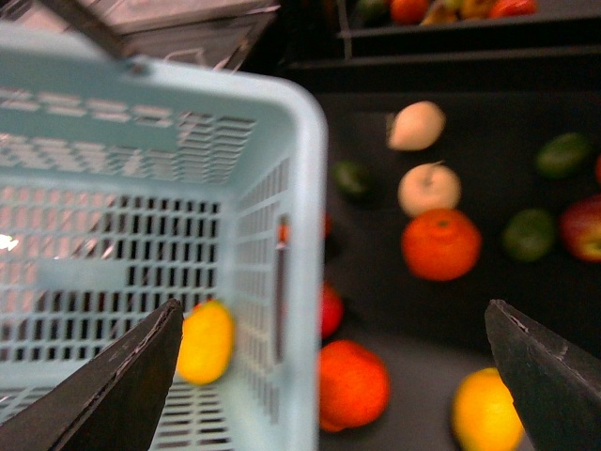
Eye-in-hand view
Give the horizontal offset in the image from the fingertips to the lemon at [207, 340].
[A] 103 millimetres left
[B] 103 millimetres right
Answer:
[A]
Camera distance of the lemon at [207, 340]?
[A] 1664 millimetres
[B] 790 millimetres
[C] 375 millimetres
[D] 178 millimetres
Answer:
[C]
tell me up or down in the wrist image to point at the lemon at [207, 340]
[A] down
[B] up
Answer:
[A]
